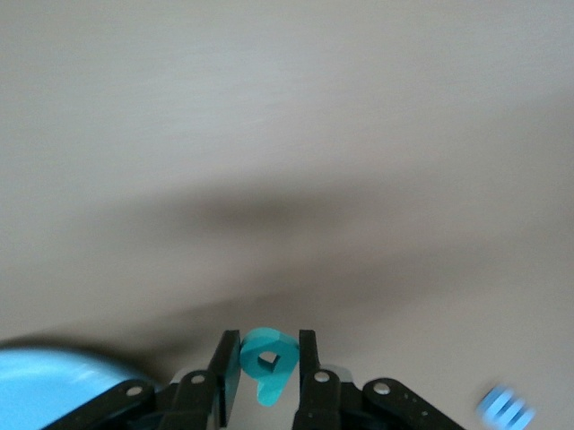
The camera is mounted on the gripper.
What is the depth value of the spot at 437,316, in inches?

9.1

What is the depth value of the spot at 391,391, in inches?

4.2

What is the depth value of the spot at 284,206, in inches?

8.1

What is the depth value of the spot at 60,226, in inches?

7.5

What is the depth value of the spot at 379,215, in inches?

8.4

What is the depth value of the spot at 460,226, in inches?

8.8

